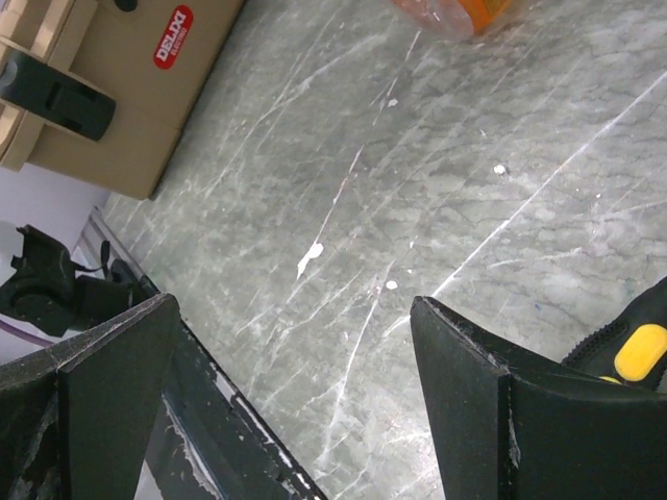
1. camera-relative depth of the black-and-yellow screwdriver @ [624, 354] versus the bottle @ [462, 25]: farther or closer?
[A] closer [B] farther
A
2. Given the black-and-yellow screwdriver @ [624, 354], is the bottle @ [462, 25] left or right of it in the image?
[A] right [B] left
B
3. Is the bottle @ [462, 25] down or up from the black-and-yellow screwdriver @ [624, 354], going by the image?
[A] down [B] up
B
